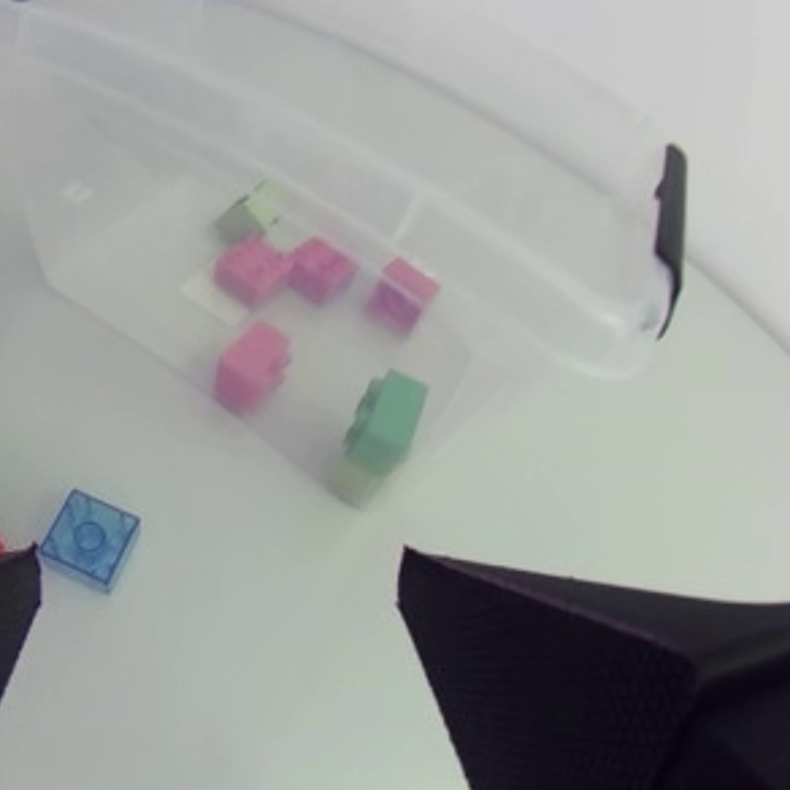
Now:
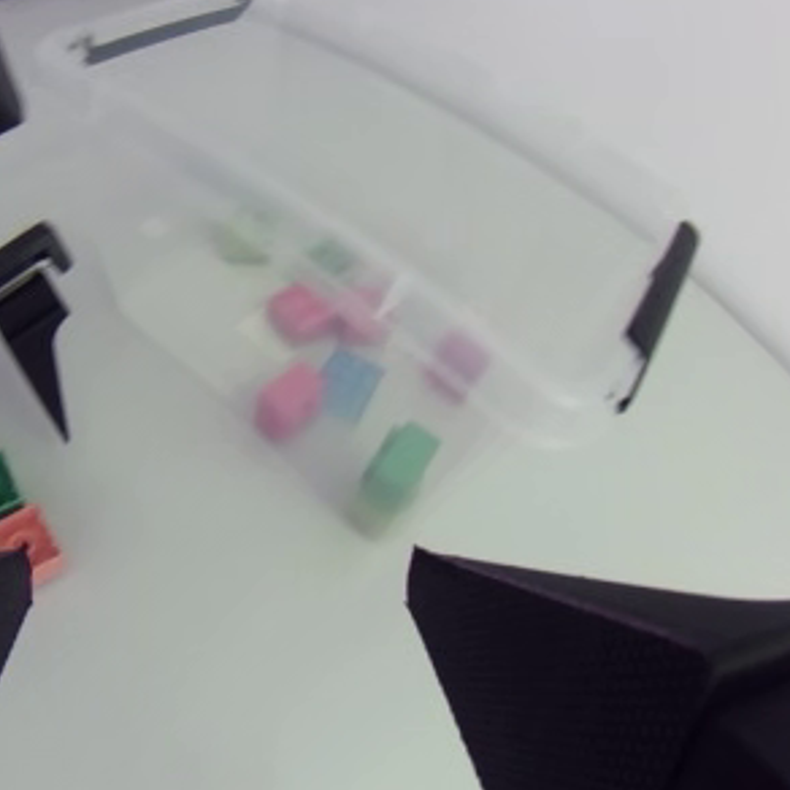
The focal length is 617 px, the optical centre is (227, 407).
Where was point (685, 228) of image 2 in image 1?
[673, 151]
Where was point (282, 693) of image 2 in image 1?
[283, 689]
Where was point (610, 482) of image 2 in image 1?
[589, 425]
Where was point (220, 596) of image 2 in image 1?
[198, 589]
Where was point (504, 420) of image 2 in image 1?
[546, 353]
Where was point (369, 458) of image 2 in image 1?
[350, 419]
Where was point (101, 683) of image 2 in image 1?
[78, 703]
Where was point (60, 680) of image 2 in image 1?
[32, 706]
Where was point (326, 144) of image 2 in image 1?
[264, 87]
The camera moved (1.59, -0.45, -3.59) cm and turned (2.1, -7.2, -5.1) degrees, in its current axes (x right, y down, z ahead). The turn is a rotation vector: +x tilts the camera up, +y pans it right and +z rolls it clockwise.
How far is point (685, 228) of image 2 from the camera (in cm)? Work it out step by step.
Match in image 1: (673, 151)
Lens distortion: too large to triangulate
Depth ≈ 19.7 cm
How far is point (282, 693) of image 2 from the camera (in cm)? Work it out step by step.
Match in image 1: (283, 689)
Lens distortion: too large to triangulate
Depth ≈ 26.7 cm
